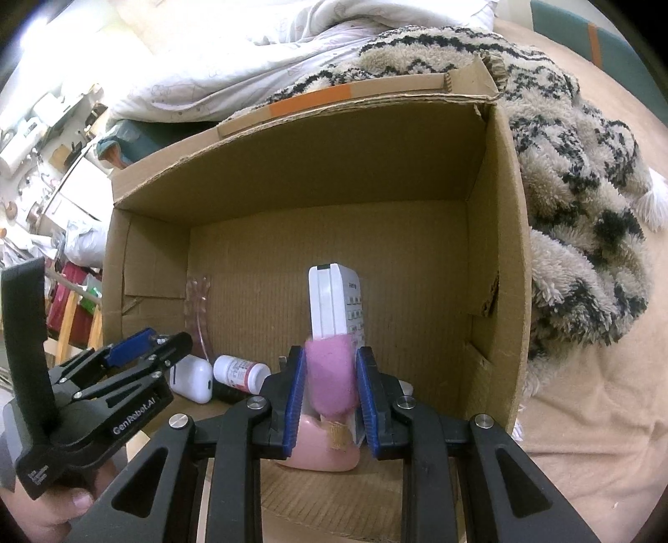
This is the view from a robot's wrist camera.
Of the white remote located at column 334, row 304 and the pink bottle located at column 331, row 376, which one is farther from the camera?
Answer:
the white remote
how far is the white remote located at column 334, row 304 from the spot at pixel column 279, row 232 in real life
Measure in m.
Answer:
0.099 meters
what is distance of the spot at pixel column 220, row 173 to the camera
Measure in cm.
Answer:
13.7 centimeters
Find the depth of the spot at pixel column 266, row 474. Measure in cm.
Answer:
12.1 centimeters
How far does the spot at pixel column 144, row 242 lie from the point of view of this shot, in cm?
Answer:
20.0 centimeters
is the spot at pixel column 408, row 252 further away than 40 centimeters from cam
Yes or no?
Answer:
no
